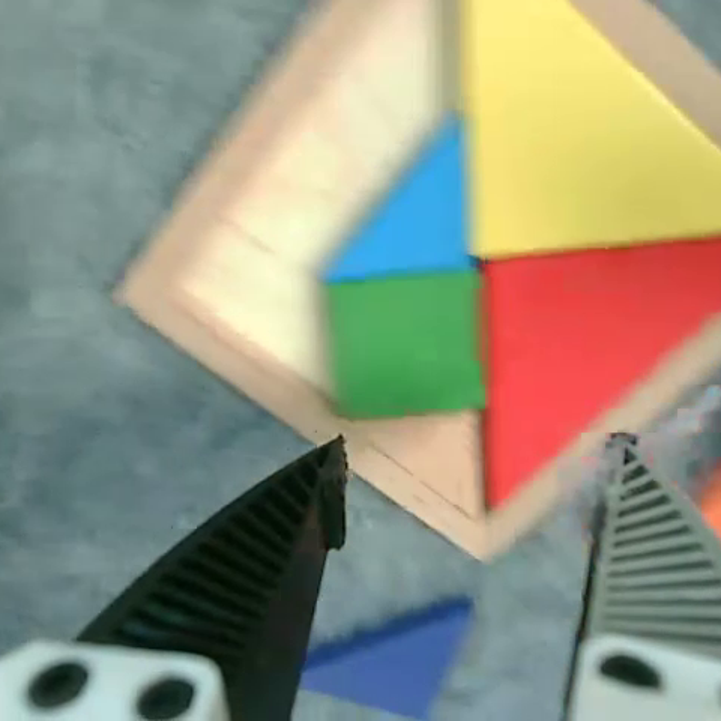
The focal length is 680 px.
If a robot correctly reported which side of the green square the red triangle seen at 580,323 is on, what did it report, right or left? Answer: Right
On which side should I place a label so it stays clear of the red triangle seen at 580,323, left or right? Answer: Left
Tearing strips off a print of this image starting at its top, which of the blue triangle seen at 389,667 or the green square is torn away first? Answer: The green square
